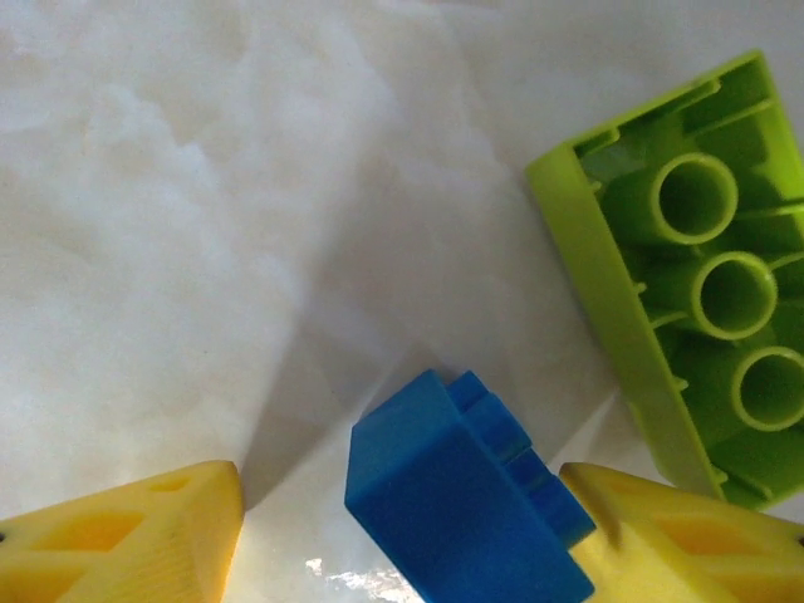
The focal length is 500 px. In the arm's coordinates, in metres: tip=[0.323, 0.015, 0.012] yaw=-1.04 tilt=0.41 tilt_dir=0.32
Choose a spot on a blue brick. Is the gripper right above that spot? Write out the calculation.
Blue brick: pixel (459, 509)
Going straight down, the gripper lands at: (397, 486)
Error right in the picture ≈ 0.005 m
Error up in the picture ≈ 0.010 m (as if seen from straight overhead; perspective puts the point's pixel below the landing spot)
Picture right, in the arm's axes = (cos(yaw), sin(yaw)) = (cos(-1.04), sin(-1.04)) = (0.506, -0.862)
Picture up, in the arm's axes = (-sin(yaw), cos(yaw)) = (0.862, 0.506)
Move = error right · picture right + error up · picture up = 0.005 · (0.506, -0.862) + 0.010 · (0.862, 0.506) = (0.011, 0.001) m
Goal = tip + move = (0.323, 0.015) + (0.011, 0.001) = (0.334, 0.016) m
Distance to move = √(0.011² + 0.001²) = 0.011 m
Lined up (within 0.02 m)? 0.011 < 0.02, so yes
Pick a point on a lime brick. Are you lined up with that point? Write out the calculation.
Lime brick: pixel (697, 264)
Going straight down, the gripper lands at: (397, 486)
Error right in the picture ≈ 0.043 m
Error up in the picture ≈ 0.042 m
Picture right, in the arm's axes = (cos(yaw), sin(yaw)) = (cos(-1.04), sin(-1.04)) = (0.506, -0.862)
Picture up, in the arm's axes = (-sin(yaw), cos(yaw)) = (0.862, 0.506)
Move = error right · picture right + error up · picture up = 0.043 · (0.506, -0.862) + 0.042 · (0.862, 0.506) = (0.058, -0.016) m
Goal = tip + move = (0.323, 0.015) + (0.058, -0.016) = (0.381, -0.001) m
Distance to move = √(0.058² + (-0.016)²) = 0.060 m
Lined up (within 0.02 m)? 0.060 ≥ 0.02, so no
